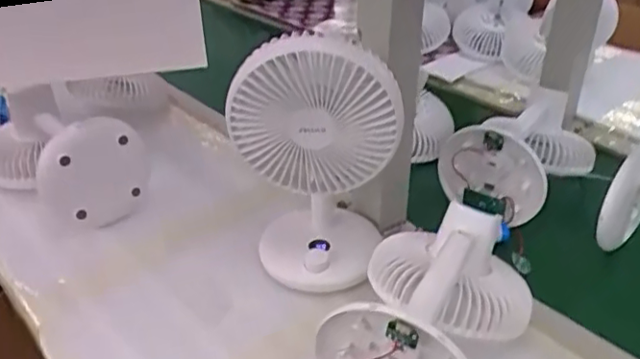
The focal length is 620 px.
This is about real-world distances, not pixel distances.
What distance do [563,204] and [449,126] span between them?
158 mm

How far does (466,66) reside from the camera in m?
0.951

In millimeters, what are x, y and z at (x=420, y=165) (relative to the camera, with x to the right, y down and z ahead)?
(121, -17, 749)

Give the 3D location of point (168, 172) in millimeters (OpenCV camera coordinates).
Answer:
(-170, -8, 698)

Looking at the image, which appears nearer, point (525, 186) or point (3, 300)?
point (525, 186)

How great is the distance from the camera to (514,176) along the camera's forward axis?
1.940 feet

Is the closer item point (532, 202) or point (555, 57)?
point (532, 202)

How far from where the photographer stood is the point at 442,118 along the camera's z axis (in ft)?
2.345

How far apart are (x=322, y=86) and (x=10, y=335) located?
76.2 cm

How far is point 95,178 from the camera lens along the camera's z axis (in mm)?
625

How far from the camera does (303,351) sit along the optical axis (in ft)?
1.532

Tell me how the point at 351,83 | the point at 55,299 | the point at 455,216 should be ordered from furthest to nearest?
1. the point at 55,299
2. the point at 455,216
3. the point at 351,83

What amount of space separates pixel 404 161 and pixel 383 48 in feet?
0.349

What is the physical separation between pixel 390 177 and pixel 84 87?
19.03 inches

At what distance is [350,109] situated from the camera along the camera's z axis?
0.449m

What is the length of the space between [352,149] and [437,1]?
53.8cm

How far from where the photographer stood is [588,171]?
0.676m

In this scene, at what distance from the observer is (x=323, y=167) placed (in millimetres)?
483

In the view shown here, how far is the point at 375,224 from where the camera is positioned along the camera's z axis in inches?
23.60

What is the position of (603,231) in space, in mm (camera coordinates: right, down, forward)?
(257, 48, 563)

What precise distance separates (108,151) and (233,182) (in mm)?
238

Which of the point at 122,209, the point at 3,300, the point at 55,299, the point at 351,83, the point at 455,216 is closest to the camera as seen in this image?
the point at 351,83
